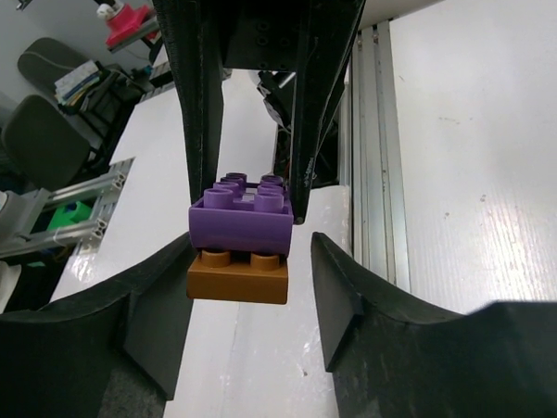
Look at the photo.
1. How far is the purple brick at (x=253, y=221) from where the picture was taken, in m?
0.112 m, roughly.
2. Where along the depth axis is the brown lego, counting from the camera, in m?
0.113 m, roughly.
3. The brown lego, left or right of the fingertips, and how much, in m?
0.009 m to the left, more or less.
